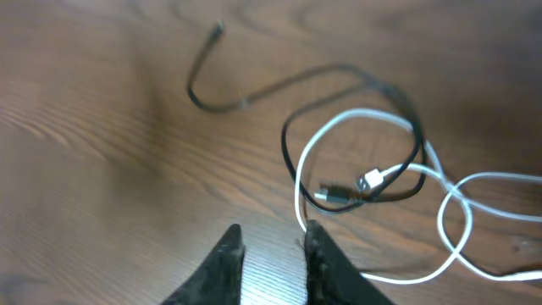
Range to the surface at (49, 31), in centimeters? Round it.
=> about 50 centimeters
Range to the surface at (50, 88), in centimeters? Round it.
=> about 46 centimeters
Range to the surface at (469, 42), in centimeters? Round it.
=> about 28 centimeters
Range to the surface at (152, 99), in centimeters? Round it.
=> about 39 centimeters
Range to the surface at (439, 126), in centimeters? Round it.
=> about 27 centimeters
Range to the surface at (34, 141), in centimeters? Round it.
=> about 45 centimeters
